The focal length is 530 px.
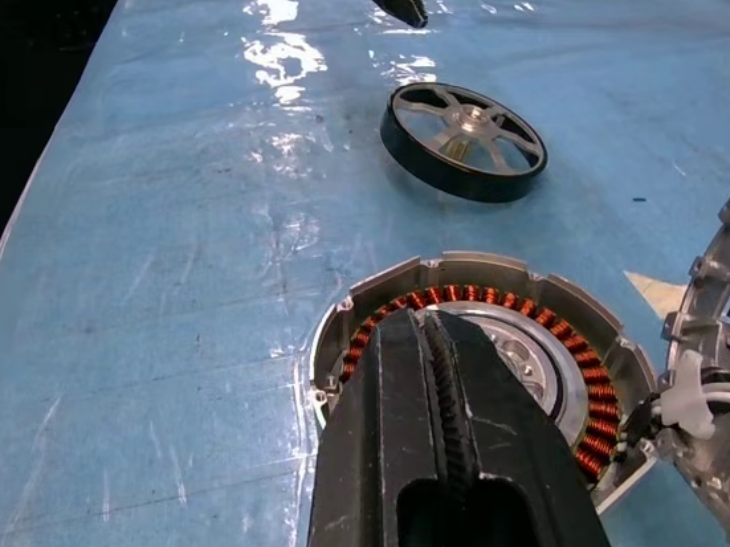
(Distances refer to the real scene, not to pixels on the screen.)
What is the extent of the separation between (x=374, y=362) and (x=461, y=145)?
0.192m

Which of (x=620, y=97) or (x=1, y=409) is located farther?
(x=620, y=97)

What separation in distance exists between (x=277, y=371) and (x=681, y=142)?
0.864 ft

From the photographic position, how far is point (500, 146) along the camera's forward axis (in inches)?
10.45

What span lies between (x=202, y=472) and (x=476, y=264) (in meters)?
0.112

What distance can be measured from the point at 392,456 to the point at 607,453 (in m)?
0.096

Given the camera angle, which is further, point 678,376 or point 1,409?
point 1,409

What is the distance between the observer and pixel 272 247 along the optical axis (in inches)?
9.52

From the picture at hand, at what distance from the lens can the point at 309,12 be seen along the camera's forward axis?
18.42 inches

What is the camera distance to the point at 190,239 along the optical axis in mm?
249

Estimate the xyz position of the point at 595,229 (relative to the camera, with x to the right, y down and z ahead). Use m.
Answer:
(0.107, -0.020, 0.244)

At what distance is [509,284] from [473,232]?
2.66 inches

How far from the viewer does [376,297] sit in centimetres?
16.8

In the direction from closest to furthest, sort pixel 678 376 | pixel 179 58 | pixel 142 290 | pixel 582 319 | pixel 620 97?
1. pixel 678 376
2. pixel 582 319
3. pixel 142 290
4. pixel 620 97
5. pixel 179 58

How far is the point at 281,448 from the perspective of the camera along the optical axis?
6.66 inches

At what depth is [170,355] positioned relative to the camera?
0.199 meters

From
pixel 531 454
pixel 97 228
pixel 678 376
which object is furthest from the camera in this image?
pixel 97 228

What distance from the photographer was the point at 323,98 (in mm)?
346

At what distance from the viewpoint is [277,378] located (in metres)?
0.189

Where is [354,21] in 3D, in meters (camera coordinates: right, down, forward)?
(-0.009, -0.214, 0.446)

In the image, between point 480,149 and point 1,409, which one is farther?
point 480,149

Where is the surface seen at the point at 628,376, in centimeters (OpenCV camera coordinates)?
(7.7, 3.0, 15.2)

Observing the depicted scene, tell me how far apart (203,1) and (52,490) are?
478mm
